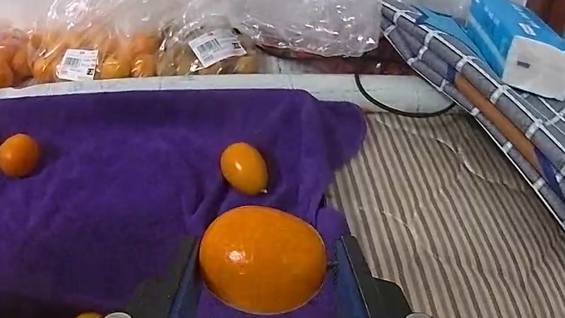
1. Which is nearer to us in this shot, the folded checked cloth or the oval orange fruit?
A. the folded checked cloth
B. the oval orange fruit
B. the oval orange fruit
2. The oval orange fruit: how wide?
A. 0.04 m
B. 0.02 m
A. 0.04 m
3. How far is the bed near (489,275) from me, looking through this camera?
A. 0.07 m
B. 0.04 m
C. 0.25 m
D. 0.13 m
C. 0.25 m
